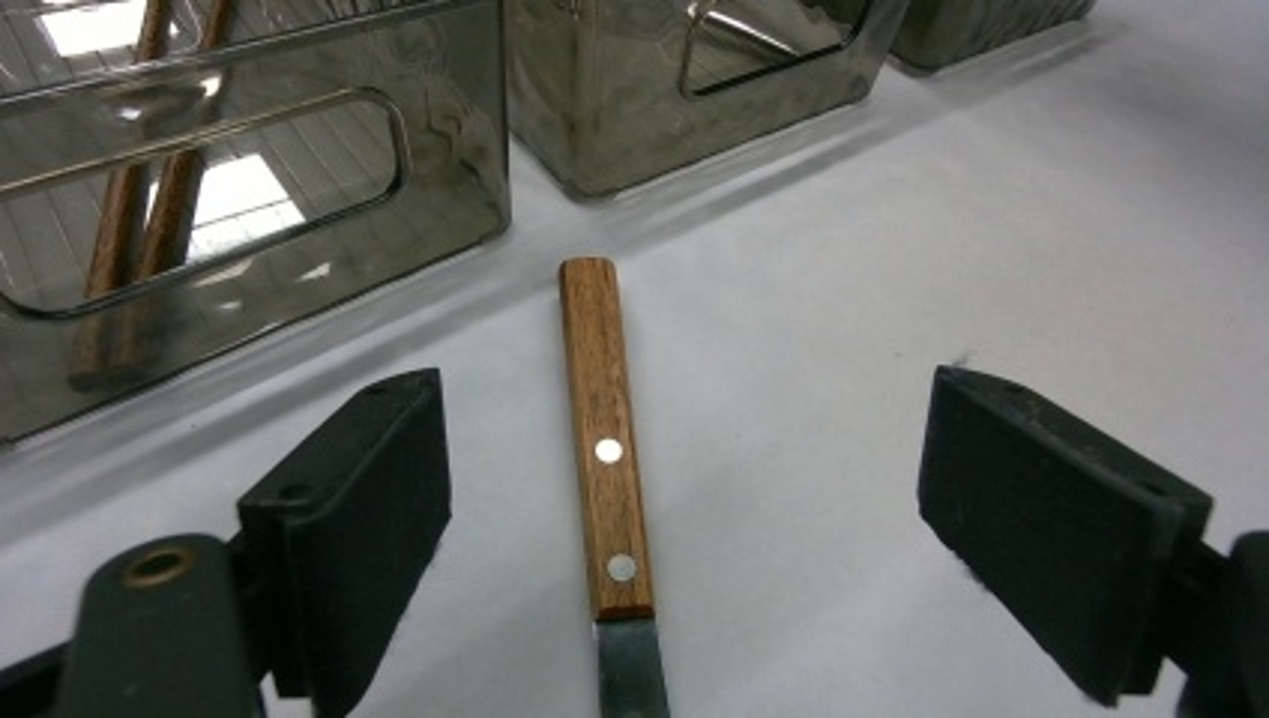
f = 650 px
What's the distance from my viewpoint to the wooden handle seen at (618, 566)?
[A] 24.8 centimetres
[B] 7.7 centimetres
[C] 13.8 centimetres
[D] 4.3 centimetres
[C] 13.8 centimetres

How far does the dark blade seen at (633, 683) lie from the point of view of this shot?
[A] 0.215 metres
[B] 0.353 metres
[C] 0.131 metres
[C] 0.131 metres

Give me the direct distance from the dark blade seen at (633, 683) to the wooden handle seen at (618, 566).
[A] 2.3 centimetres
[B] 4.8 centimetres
[A] 2.3 centimetres

